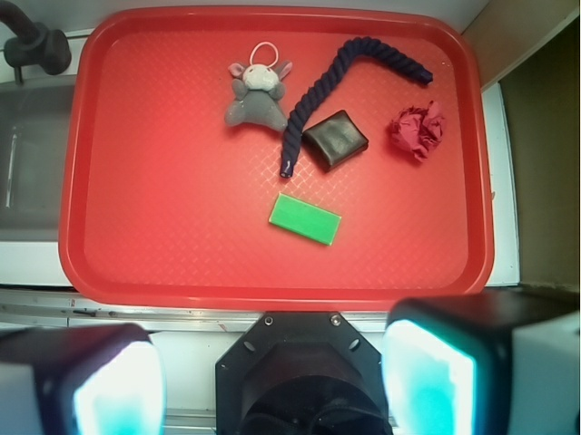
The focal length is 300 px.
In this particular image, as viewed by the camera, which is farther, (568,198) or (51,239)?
(51,239)

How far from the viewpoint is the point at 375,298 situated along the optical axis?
0.28m

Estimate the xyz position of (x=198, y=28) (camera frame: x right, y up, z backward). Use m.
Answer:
(-0.082, 0.205, -0.306)

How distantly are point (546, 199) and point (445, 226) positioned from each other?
10.0cm

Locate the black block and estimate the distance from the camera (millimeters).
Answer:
(335, 139), 278 millimeters

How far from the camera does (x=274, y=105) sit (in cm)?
27.6

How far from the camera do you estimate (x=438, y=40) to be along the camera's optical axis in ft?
1.01

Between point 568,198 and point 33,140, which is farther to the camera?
point 33,140

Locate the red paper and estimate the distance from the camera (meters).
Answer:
(417, 130), 0.270 meters

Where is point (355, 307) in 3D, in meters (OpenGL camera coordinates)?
(0.074, -0.079, -0.275)

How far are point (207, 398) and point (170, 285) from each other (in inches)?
4.53

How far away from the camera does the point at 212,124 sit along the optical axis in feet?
0.98

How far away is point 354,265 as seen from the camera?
291 millimetres

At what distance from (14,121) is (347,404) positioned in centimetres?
41.4

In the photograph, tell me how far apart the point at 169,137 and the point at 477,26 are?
1.132ft

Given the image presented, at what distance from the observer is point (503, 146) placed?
1.026ft

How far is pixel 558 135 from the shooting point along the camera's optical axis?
253 mm

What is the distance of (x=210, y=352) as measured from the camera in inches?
11.15
